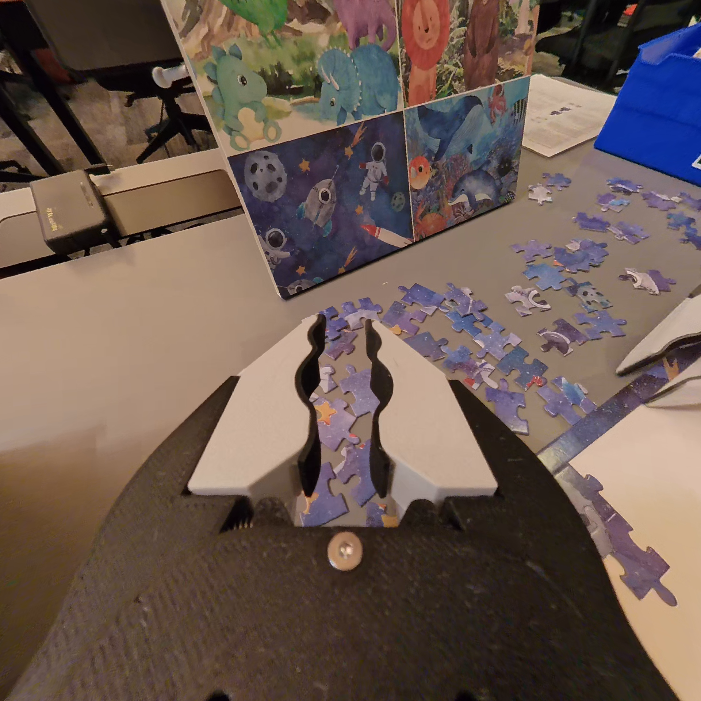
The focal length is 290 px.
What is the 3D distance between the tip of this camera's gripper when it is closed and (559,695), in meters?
0.13

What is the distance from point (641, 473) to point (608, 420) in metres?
0.04

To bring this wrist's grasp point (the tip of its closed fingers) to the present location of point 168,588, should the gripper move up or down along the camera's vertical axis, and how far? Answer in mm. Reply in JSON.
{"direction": "down", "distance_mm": 51}

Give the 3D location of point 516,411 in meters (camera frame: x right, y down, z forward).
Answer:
(0.118, 0.044, 0.209)

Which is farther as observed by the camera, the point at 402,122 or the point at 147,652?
the point at 402,122

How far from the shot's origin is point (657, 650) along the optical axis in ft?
0.47

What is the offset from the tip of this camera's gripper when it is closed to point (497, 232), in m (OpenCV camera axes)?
(0.161, -0.115, 0.169)

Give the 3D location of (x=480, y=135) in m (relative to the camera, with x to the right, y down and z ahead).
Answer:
(0.127, -0.210, 0.288)

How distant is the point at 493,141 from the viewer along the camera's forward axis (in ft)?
0.98

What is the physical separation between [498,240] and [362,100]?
0.620 feet

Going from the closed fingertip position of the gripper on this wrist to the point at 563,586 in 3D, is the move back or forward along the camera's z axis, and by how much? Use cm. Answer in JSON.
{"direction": "back", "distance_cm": 10.4}

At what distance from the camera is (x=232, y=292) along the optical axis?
27.5 cm

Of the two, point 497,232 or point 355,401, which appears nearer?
point 355,401

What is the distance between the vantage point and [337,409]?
212mm

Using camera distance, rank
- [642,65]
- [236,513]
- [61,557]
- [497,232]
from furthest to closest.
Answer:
[642,65] > [497,232] > [61,557] > [236,513]

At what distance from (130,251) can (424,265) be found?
306 mm

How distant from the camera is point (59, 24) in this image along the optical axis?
16.0 centimetres

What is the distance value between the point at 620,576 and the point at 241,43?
14.65 inches

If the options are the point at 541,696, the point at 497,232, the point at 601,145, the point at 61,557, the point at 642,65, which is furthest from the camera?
the point at 601,145

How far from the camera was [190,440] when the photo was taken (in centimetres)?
7.4

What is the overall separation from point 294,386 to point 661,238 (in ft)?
1.42

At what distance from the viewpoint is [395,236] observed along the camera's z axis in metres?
0.29

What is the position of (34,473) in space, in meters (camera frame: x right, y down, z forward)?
(-0.202, 0.079, 0.188)

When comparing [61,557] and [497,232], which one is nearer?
[61,557]

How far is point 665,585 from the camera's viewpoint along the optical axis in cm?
15.5

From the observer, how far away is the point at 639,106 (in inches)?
14.43

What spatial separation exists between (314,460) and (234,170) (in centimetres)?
21.3
